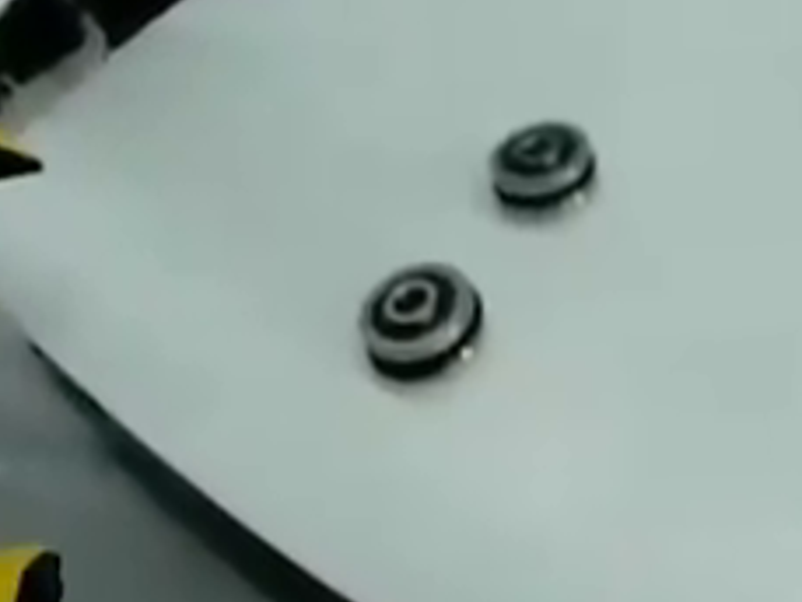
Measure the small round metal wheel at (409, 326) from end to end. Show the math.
Real size ≈ 4.3 cm
Opposite edges: (364, 349), (477, 293)
Apparent size = √((477 − 364)² + (349 − 293)²) = 126 px
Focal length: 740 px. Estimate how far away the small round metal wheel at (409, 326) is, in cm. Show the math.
Depth = focal length × real size / apparent size = 740 × 4.3 / 126 = 25.3 cm
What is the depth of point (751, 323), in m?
0.225
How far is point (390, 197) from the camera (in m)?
0.335
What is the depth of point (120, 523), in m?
0.241
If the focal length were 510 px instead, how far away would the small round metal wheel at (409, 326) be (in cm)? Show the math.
Depth = focal length × real size / apparent size = 510 × 4.3 / 126 = 17.4 cm
